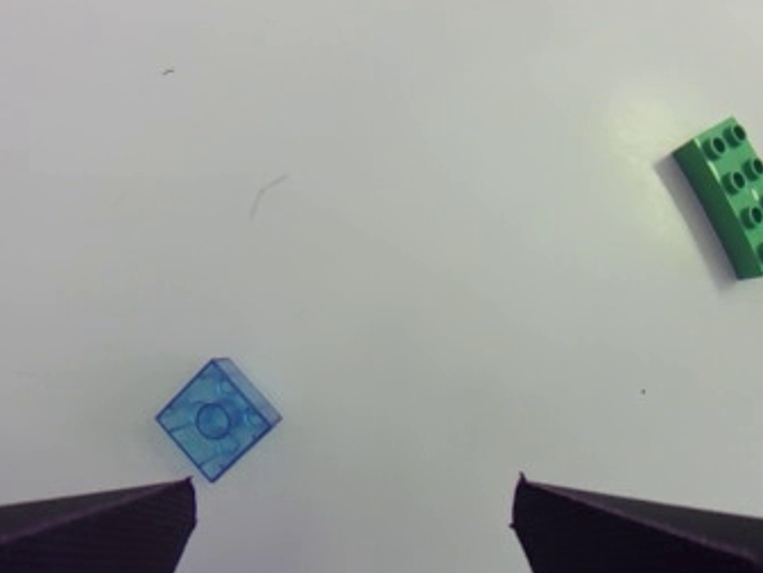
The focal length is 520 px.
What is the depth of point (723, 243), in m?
0.17
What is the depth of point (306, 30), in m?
0.18
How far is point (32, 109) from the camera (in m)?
0.20
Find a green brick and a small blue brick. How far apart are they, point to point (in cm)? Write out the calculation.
Green brick: at (736, 198), depth ~ 15.6 cm
Small blue brick: at (218, 417), depth ~ 17.1 cm
Offset in the image plane ~ 21.7 cm
Depth offset = 17.1 - 15.6 = 1.5 cm
Straight-line distance = sqrt(offset in the image plane**2 + depth offset**2) = sqrt(21.7**2 + 1.5**2) = 21.8 cm
